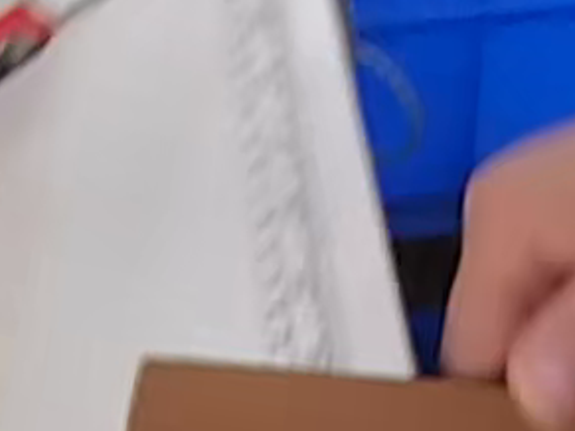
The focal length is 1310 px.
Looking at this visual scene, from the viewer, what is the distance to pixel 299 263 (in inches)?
14.25

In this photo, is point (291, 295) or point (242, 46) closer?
point (291, 295)

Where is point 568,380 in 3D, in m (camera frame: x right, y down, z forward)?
(0.063, 0.037, 0.287)

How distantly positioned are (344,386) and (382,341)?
0.017 m

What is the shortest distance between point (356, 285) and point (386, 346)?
0.020 metres

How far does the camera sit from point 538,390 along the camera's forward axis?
0.939 feet

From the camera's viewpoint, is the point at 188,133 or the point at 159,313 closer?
the point at 159,313

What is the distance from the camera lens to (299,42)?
40.6 centimetres

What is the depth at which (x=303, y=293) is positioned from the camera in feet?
1.162

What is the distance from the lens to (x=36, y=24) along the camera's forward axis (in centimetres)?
40.7

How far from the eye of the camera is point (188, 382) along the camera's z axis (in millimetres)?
342

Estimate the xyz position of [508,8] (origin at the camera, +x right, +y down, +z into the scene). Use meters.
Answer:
(0.095, -0.088, 0.557)

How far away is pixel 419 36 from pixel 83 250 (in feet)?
0.786

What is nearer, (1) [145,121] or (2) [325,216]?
(2) [325,216]

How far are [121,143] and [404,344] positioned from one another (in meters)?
0.113

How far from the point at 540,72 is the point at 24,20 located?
0.906 ft

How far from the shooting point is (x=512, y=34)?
574mm

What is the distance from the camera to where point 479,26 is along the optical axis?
1.859 ft

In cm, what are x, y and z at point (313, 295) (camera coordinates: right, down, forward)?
(0.7, 2.2, 35.3)

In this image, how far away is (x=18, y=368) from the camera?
347 mm

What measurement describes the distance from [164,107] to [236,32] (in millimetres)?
34
